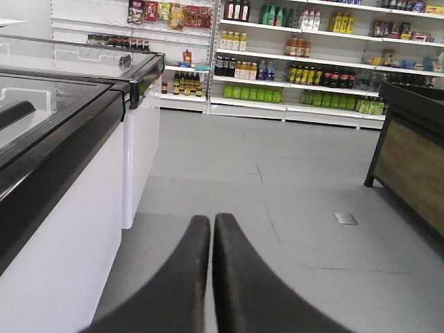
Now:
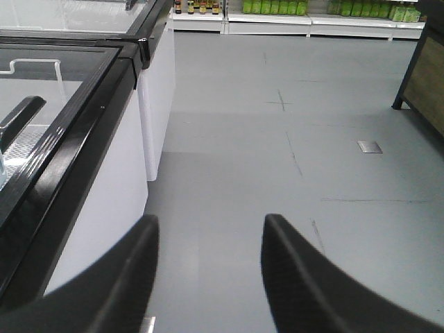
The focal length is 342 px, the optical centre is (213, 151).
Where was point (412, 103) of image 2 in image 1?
[382, 179]
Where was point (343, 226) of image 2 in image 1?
[324, 294]
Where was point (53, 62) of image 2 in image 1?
[44, 93]
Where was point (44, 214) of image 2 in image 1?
[24, 177]
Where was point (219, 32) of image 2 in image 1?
[201, 112]
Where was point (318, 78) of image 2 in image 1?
[293, 155]
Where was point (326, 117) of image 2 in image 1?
[302, 189]
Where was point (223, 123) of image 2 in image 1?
[202, 189]
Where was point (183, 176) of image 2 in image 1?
[158, 237]
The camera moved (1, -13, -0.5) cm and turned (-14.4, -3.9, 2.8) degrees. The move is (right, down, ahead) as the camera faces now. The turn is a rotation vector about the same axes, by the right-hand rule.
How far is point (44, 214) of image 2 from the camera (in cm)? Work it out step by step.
Match in image 1: (24, 177)
Lens distortion: small
Corrected for the turn = (24, 177) rotated by (14.4, 3.9, -2.8) degrees = (51, 99)
Parallax in y = 99 - 214 = -115 px
Pixels from centre = 99 - 151 = -52 px
Depth = (focal length × move down - pixels from centre × move ahead) / parallax = (342 × (-13) - (-52) × (-0.5)) / (-115) = (-4446 - 26) / (-115) = -4472 / (-115) = 38.9 cm
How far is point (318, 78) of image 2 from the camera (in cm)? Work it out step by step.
Match in image 1: (293, 155)
Lens distortion: small
Corrected for the turn = (293, 155) rotated by (14.4, 3.9, -2.8) degrees = (319, 62)
Parallax in y = 62 - 78 = -16 px
Pixels from centre = 62 - 151 = -89 px
Depth = (focal length × move down - pixels from centre × move ahead) / parallax = (342 × (-13) - (-89) × (-0.5)) / (-16) = (-4446 - 44.5) / (-16) = -4490.5 / (-16) = 280.7 cm
